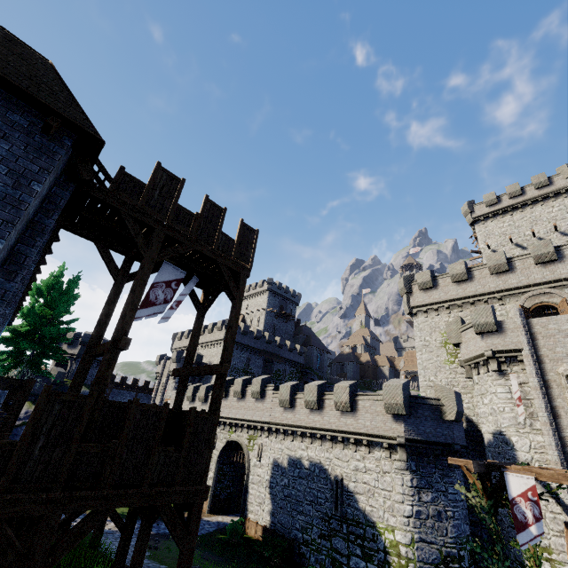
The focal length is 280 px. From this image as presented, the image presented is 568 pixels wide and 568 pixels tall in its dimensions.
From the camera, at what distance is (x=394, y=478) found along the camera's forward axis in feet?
57.6

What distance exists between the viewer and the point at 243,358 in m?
49.8

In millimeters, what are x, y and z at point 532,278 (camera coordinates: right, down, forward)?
(19693, -458, 22547)

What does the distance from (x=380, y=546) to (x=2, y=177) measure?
23.6 metres

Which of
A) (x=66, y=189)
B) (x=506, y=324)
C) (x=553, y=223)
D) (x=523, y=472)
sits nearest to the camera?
(x=66, y=189)

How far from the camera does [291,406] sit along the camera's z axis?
24.5m

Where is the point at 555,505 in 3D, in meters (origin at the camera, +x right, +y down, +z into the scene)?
(14.65, 11.96, 15.34)

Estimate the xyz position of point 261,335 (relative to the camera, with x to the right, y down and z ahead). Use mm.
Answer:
(-4204, 9643, 52750)

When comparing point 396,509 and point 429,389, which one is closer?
point 396,509

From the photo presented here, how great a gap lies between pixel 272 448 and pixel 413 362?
1967 inches

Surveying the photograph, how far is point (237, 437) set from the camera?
28266mm

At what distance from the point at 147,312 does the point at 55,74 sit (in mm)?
8103

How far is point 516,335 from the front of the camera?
1900 cm

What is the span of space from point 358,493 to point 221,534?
12375 mm

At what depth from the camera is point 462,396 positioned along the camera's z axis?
23.0 meters

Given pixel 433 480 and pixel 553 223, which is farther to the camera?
pixel 553 223

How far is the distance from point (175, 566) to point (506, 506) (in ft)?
46.7

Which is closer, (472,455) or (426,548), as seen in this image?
(426,548)

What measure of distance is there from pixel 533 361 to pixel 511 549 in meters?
11.0

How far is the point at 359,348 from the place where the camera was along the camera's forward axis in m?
75.2

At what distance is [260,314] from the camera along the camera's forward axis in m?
64.9

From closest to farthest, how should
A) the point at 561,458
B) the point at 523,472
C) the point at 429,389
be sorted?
1. the point at 523,472
2. the point at 561,458
3. the point at 429,389

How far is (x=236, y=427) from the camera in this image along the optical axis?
95.7 ft
